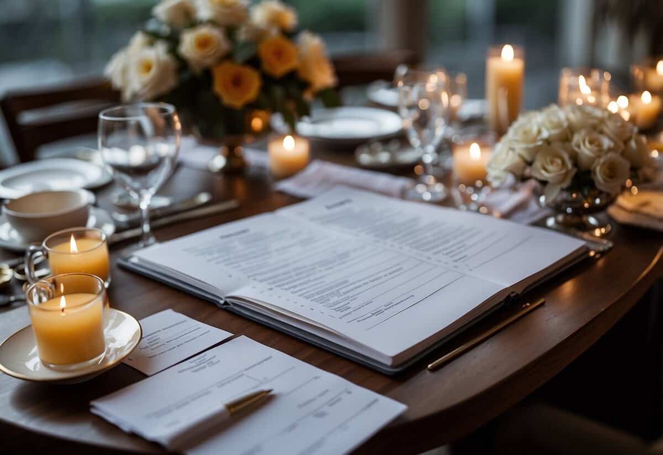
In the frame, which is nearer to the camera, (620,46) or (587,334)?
(587,334)

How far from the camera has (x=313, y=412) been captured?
0.63m

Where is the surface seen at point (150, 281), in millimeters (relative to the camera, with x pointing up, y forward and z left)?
(-74, 933, 247)

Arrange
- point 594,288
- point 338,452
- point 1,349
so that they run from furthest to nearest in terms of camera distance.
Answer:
1. point 594,288
2. point 1,349
3. point 338,452

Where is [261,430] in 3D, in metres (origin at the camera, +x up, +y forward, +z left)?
(-0.18, 0.61, 0.06)

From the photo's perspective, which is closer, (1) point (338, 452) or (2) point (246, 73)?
(1) point (338, 452)

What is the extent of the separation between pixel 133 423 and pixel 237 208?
0.64 m

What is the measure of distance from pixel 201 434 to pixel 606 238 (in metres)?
0.70

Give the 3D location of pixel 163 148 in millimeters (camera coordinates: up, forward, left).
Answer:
(122, 1058, 258)

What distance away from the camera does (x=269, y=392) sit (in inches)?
26.0

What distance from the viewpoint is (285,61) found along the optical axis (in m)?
1.37

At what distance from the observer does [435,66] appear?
434 centimetres

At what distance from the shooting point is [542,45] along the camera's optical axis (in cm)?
559

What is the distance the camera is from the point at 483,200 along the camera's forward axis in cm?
120

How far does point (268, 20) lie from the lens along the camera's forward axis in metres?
1.38

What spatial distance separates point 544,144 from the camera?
1.00m

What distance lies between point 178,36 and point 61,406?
3.00ft

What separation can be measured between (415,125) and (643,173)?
15.8 inches

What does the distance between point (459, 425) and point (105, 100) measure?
5.18 feet

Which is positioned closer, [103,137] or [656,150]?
[103,137]

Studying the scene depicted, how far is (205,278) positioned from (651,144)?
1069 millimetres

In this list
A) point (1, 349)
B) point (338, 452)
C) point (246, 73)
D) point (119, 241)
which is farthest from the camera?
point (246, 73)

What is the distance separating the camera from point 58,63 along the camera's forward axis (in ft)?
10.7
